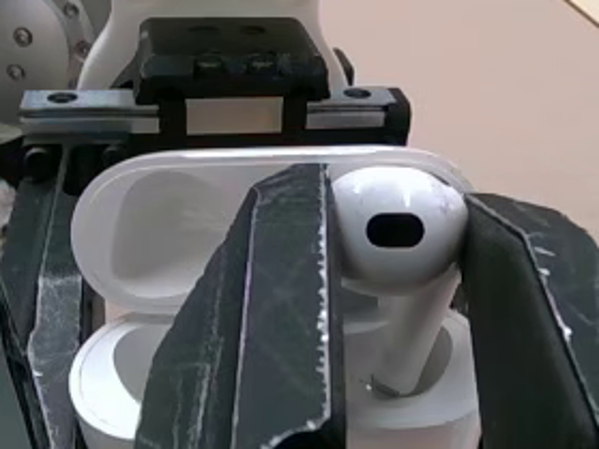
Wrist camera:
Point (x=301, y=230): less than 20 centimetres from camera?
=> Yes.
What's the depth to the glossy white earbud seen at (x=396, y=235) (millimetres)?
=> 97
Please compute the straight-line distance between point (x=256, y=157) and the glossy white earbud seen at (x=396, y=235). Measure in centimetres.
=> 3.2
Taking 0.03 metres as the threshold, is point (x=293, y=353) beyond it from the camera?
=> Yes.
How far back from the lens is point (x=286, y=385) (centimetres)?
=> 6.3
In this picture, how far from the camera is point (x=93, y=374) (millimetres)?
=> 112
